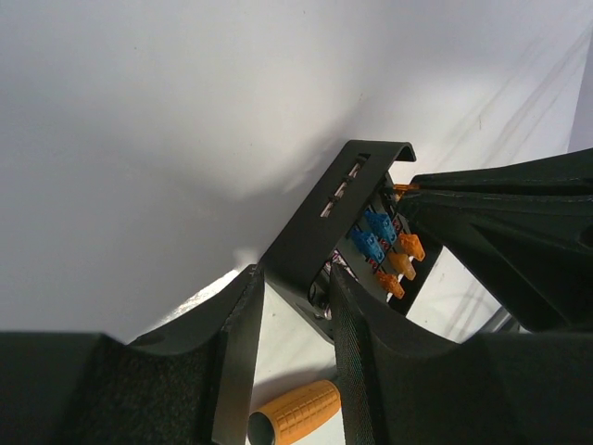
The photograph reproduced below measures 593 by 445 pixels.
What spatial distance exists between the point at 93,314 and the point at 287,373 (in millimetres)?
108

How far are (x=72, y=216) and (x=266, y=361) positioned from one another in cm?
11.3

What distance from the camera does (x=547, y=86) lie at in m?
0.398

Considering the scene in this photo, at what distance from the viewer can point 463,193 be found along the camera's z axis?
141 millimetres

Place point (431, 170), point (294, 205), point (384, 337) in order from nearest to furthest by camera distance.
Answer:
1. point (384, 337)
2. point (294, 205)
3. point (431, 170)

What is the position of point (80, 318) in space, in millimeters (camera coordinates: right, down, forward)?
(-70, 30, 116)

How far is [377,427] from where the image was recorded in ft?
0.230

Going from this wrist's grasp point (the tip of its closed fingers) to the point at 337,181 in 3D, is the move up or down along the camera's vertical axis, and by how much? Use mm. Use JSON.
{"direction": "up", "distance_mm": 38}

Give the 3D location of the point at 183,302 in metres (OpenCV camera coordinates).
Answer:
(-0.044, 0.030, 0.140)

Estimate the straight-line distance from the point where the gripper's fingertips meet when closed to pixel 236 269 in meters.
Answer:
0.020

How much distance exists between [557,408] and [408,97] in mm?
210

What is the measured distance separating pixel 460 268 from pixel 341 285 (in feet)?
0.835

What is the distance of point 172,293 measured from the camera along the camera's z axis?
136 mm

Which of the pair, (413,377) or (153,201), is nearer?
(413,377)

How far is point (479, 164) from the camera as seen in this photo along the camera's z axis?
31.0 cm

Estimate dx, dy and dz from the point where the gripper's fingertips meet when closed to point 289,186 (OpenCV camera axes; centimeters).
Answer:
(0.3, -3.5, 1.5)

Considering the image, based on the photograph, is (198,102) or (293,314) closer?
(198,102)

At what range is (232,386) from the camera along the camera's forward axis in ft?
0.291

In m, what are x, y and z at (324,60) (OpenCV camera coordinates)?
(0.013, -0.074, 0.163)

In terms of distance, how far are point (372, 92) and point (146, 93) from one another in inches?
4.69

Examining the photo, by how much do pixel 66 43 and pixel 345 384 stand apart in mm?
125

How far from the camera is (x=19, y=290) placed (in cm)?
10.3

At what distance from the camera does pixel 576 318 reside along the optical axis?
128 mm

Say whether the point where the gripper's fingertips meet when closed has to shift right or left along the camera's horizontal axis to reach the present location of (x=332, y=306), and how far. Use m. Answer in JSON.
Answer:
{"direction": "right", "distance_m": 0.020}

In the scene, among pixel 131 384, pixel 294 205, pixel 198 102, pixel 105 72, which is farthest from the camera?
pixel 294 205

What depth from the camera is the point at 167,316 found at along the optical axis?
0.137 meters

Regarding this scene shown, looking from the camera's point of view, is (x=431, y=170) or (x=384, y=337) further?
(x=431, y=170)
